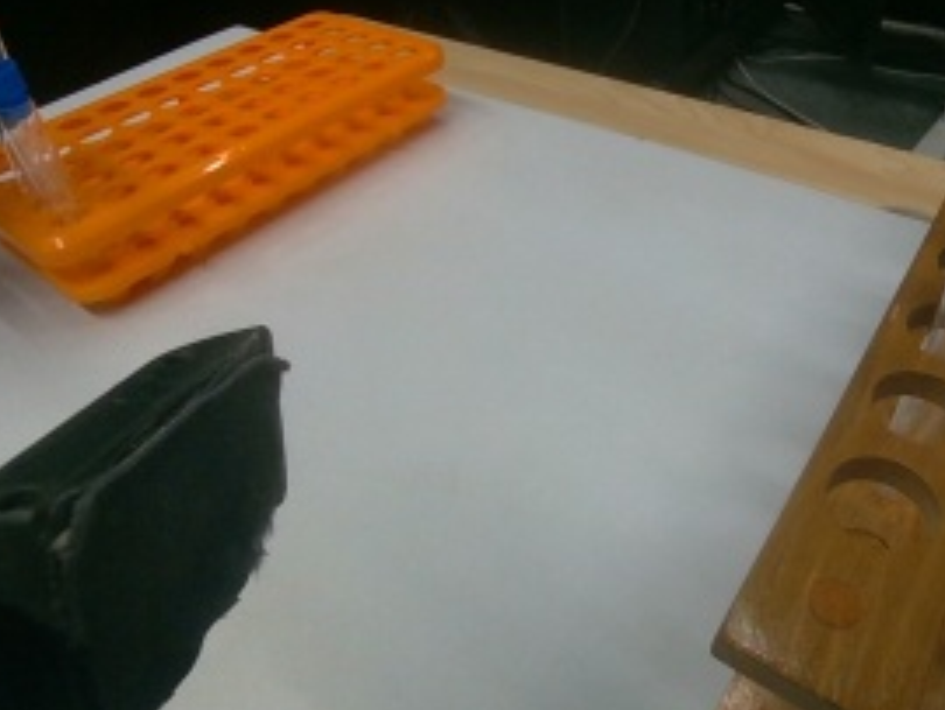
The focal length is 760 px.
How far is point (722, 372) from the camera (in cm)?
30.4
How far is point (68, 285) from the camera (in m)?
0.338
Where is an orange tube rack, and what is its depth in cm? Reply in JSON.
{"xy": [215, 141], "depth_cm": 37.9}
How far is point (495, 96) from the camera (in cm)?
54.9
